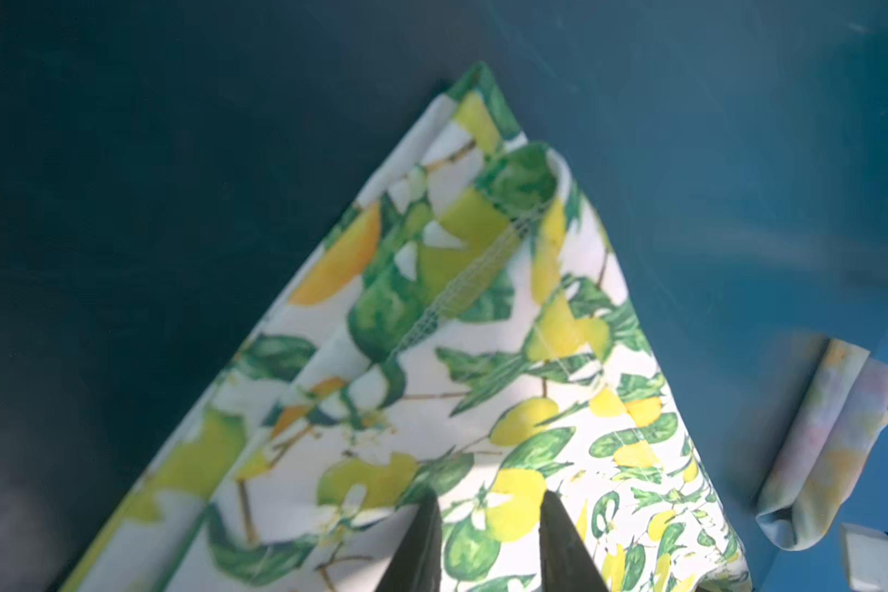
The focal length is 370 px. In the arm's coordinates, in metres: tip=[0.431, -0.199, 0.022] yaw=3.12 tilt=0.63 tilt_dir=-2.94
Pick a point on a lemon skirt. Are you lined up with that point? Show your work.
Lemon skirt: pixel (482, 363)
Where the gripper would land if lowered straight down: (492, 485)
Error right in the picture ~ -0.007 m
Error up in the picture ~ 0.039 m
Picture right, in the arm's axes = (cos(yaw), sin(yaw)) = (cos(3.12), sin(3.12)) = (-1.000, 0.022)
Picture up, in the arm's axes = (-sin(yaw), cos(yaw)) = (-0.022, -1.000)
Move = error right * picture right + error up * picture up = -0.007 * (-1.000, 0.022) + 0.039 * (-0.022, -1.000) = (0.006, -0.039) m
Target = tip + move = (0.431, -0.199) + (0.006, -0.039) = (0.437, -0.238) m
Distance to move = sqrt(0.006**2 + (-0.039)**2) = 0.039 m
Lined up (within 0.02 m)? 0.039 >= 0.02, so no
